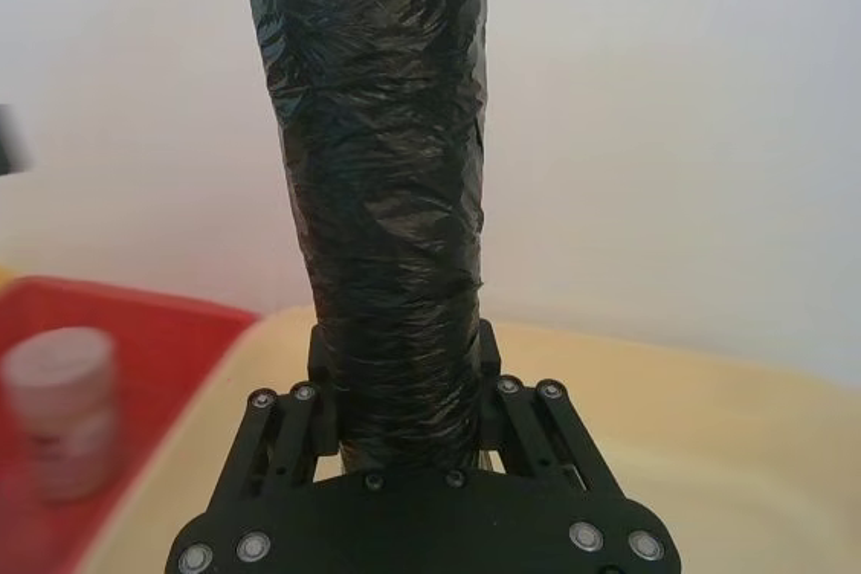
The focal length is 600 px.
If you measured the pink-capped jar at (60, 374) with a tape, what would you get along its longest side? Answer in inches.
approx. 3.3 inches

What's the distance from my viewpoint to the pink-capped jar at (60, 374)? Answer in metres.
approx. 0.273 metres

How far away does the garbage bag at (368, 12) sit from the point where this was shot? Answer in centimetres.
approx. 10.1 centimetres

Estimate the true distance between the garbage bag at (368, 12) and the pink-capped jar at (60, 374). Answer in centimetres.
approx. 24.8 centimetres

